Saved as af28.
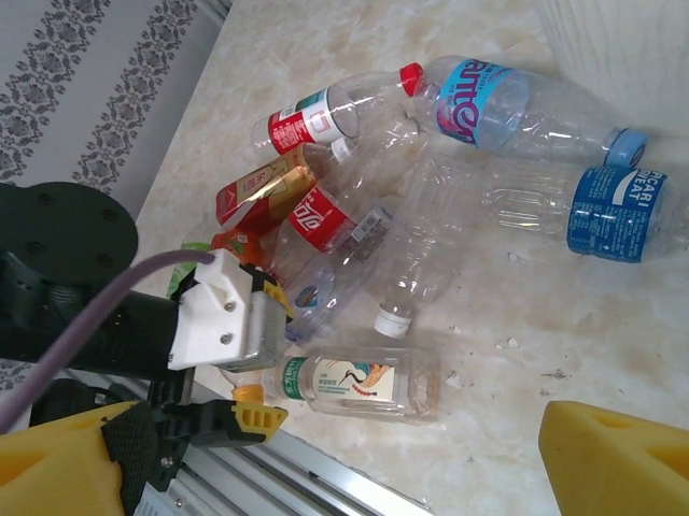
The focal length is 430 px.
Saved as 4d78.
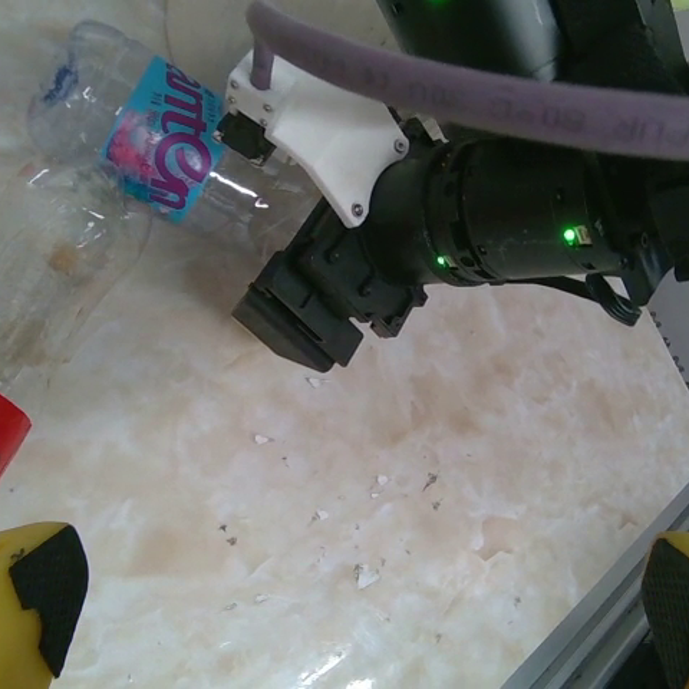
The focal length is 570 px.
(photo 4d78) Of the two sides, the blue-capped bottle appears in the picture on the left.
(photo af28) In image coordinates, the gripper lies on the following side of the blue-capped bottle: left.
